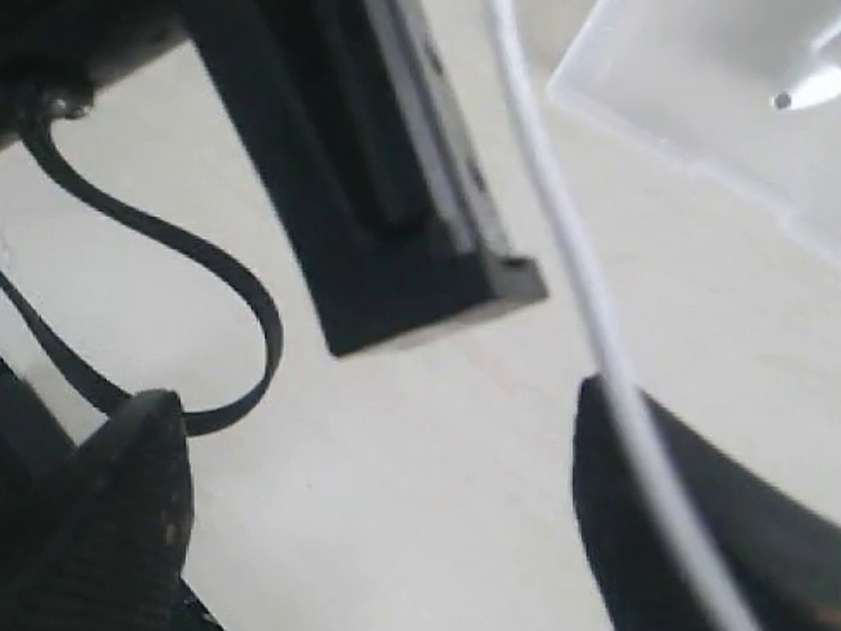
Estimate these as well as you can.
How far ahead along the tool axis is the pale slab located at 712,21 from the TCP?
Answer: Approximately 11.5 cm.
Tell me the up/down offset of the pale slab located at 712,21 relative to the end effector's line of sight in the wrist image.
Answer: Up by 4.3 cm.
Is the tool tip left of the pale slab located at 712,21? Reply YES or NO.
Answer: YES.
